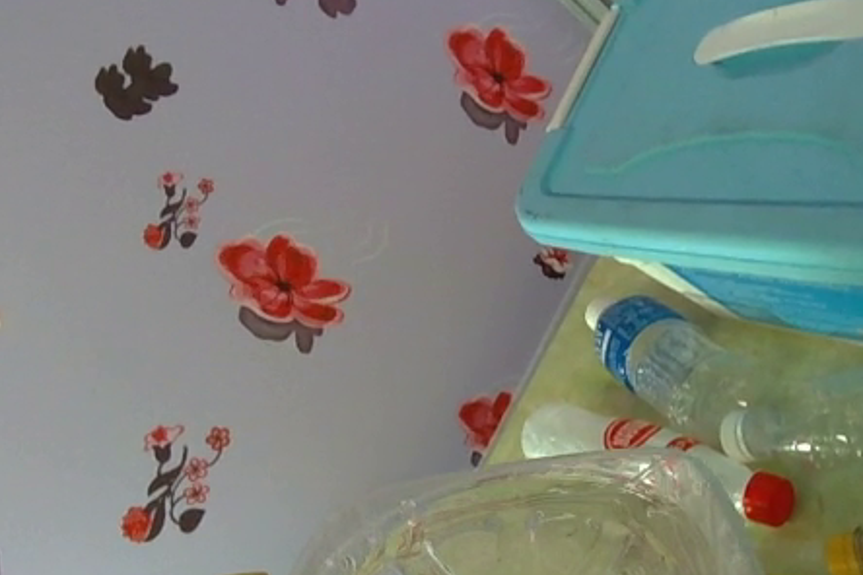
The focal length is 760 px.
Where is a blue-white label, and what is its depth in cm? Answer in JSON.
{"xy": [630, 315], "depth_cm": 54.1}
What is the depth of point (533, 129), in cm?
73.7
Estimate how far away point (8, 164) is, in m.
0.54
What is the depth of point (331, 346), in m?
0.68
